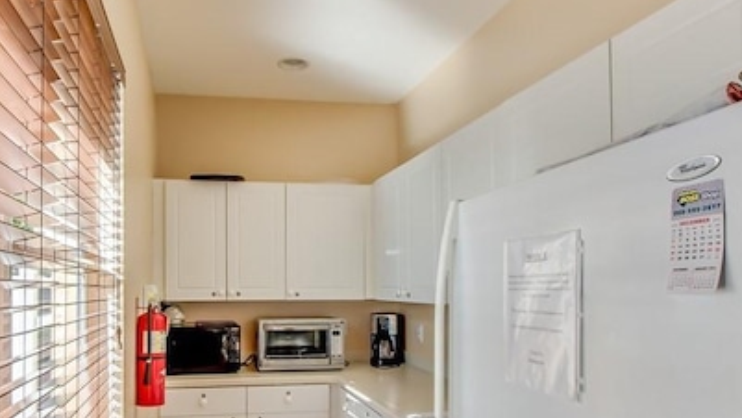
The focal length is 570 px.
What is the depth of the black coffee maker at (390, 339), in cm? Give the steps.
Edge pixels: (387, 312), (387, 366)
Actual span ≈ 35.2 cm
Span in pixels = 366 - 312 = 54 px
Depth = focal length × actual span / span in pixels = 570 × 35.2 / 54 = 371.6 cm
